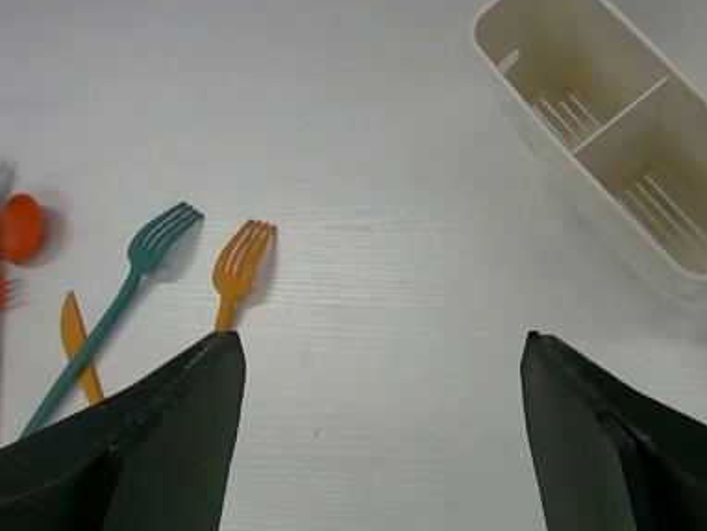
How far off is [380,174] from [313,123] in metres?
0.05

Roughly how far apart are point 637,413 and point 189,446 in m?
0.07

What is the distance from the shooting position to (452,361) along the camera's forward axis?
36.7cm

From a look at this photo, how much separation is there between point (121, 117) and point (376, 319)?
213 mm

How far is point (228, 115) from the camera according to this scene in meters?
0.44

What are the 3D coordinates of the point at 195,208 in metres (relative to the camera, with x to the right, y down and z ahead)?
(-0.092, -0.034, 0.429)

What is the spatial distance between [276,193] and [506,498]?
204 millimetres

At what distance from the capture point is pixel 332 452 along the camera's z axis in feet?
1.22

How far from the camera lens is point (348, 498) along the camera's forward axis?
365 mm

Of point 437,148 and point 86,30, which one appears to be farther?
point 86,30

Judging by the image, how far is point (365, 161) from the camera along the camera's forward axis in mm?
407

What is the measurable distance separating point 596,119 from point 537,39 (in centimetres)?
5.8

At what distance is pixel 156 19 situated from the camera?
1.549 feet

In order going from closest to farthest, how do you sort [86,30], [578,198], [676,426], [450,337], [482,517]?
1. [676,426]
2. [578,198]
3. [482,517]
4. [450,337]
5. [86,30]

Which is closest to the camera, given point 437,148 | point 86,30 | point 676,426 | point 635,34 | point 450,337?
point 676,426

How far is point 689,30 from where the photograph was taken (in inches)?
14.62

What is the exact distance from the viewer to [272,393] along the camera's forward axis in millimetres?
389

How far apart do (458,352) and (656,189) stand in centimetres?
12.3

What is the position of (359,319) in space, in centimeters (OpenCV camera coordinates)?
(0.4, 2.8, 38.6)

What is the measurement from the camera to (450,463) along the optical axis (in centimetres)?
35.6

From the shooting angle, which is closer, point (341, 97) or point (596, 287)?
point (596, 287)

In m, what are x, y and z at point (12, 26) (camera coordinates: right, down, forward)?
(-0.236, -0.165, 0.504)

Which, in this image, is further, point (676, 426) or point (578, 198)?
point (578, 198)
